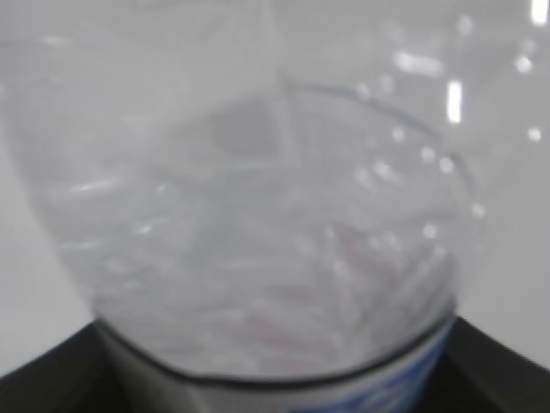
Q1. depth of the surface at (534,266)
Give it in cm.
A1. 20.9 centimetres.

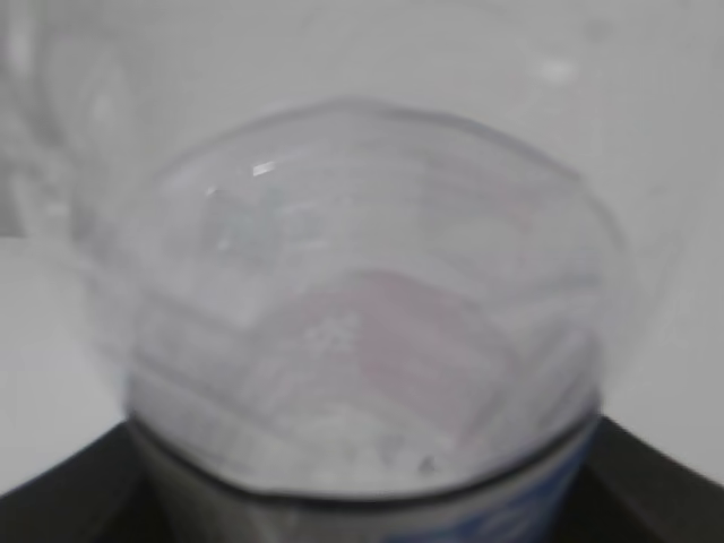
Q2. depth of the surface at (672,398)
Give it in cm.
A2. 30.6 centimetres.

